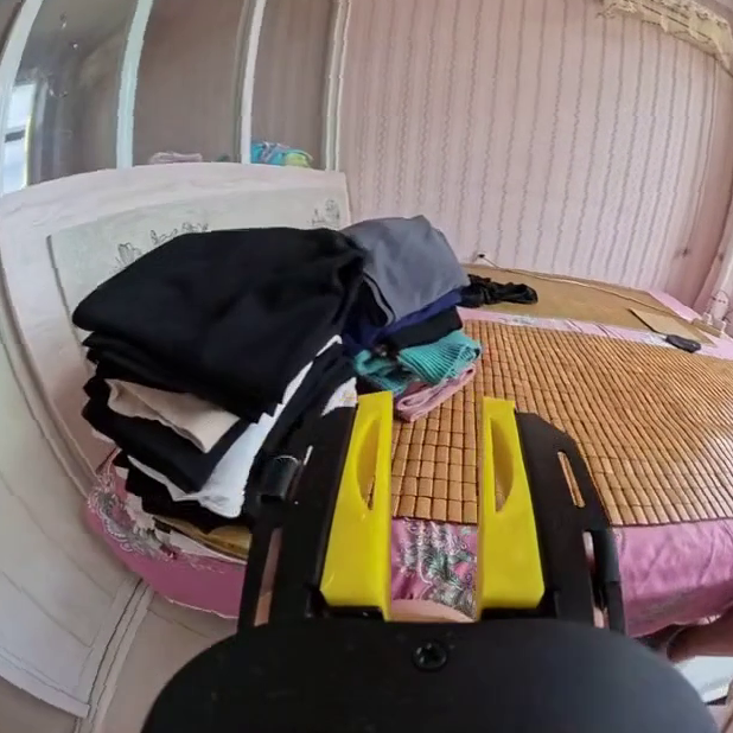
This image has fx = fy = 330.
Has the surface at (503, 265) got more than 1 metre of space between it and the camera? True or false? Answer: True.
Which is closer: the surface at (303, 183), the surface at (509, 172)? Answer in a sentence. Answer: The nearer one is the surface at (303, 183).
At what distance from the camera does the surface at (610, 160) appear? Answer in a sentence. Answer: I'd say 1.4 metres.
